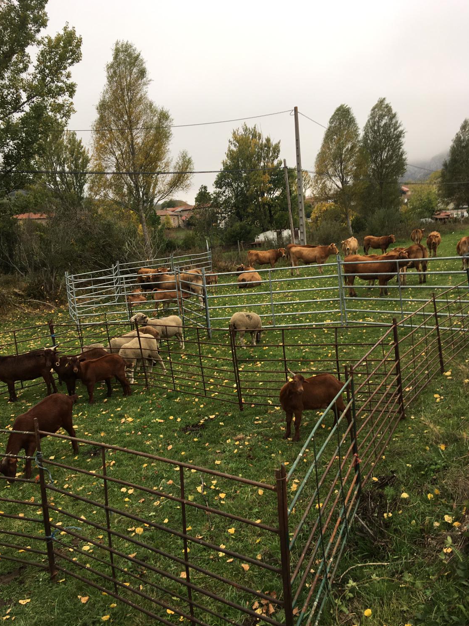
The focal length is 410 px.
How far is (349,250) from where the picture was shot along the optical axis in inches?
938

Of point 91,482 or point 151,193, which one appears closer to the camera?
point 91,482

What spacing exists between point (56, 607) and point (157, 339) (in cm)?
617

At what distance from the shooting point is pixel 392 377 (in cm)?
709

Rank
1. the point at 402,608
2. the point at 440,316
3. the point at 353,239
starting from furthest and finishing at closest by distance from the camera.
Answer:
1. the point at 353,239
2. the point at 440,316
3. the point at 402,608

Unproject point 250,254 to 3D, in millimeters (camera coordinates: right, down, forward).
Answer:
(912, -3312, 23575)

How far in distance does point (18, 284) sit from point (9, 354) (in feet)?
36.9

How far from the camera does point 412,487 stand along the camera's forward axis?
4318 millimetres

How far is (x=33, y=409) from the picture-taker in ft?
21.0

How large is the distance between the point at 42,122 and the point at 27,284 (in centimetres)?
846

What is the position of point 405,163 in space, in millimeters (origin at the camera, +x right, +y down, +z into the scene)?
(17180, -15046, 42204)

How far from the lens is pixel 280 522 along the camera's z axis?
97.9 inches

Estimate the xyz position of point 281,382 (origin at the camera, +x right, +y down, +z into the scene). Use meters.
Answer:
(0.91, 1.35, 8.00)

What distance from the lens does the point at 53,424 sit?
6.37 m

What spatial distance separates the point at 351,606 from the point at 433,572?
0.71m

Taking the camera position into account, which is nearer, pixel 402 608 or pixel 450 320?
pixel 402 608

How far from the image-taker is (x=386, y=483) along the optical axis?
4.45 meters

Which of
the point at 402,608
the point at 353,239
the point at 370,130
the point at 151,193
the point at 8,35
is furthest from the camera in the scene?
the point at 370,130

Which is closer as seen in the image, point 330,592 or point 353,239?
point 330,592

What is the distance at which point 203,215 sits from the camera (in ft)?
152

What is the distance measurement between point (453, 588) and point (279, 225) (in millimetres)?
40997

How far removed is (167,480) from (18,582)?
1.93 m

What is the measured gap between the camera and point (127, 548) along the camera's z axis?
14.1 feet
